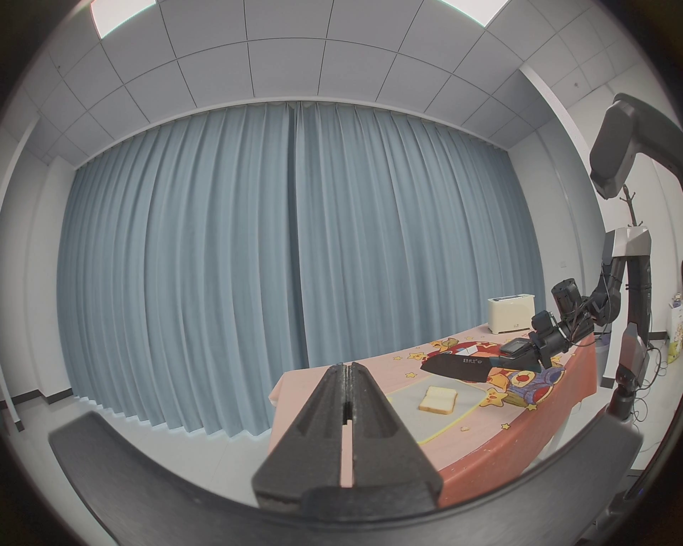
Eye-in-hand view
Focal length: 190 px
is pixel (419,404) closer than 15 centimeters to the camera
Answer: no
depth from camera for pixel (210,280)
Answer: roughly 110.4 centimeters
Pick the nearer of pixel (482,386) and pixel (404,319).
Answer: pixel (482,386)
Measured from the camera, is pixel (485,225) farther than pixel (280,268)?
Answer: yes
